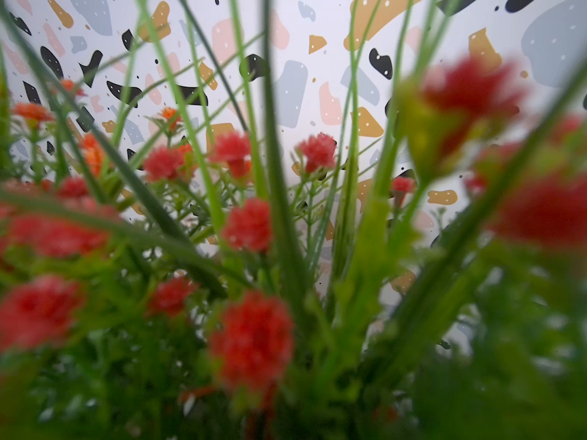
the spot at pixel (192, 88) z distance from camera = 322 millimeters
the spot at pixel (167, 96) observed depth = 338 millimeters
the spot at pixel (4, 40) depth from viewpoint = 367 millimeters
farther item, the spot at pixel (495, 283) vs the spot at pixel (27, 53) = The spot at pixel (27, 53)
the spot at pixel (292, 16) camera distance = 250 millimeters
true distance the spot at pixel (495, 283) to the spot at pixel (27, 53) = 597 millimeters
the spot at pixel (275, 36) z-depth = 263 millimeters
